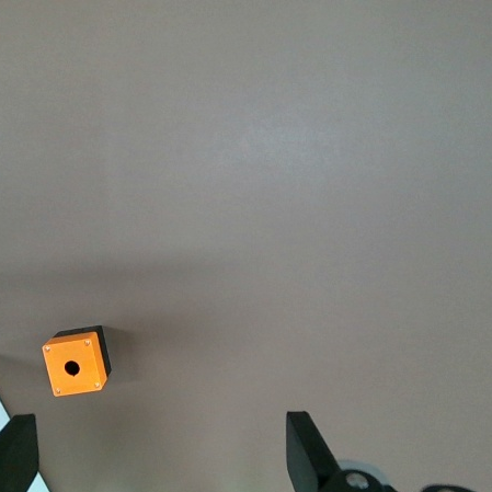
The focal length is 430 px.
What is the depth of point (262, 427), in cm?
66.2
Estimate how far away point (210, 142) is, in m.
0.592
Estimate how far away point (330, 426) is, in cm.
65.6
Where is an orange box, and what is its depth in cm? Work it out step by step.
Location: (76, 356)
Edges: (46, 366), (107, 356)
Size in the image = √((107 − 46)² + (366 − 356)²) = 62 px
Physical size ≈ 8.6 cm
Distance from the camera = focal length × physical size / size in the image = 430 × 8.6 / 62 = 59.6 cm
